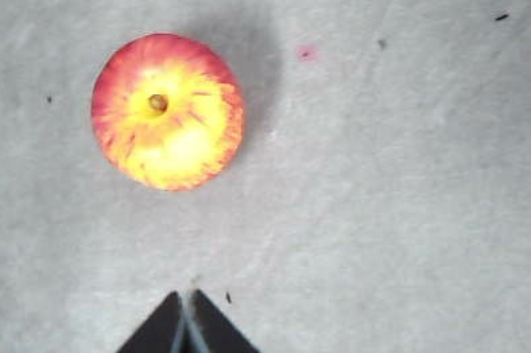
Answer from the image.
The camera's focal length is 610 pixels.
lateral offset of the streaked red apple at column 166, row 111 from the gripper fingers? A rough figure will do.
1 centimeter left.
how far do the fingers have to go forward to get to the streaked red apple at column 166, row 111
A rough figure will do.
16 centimeters.
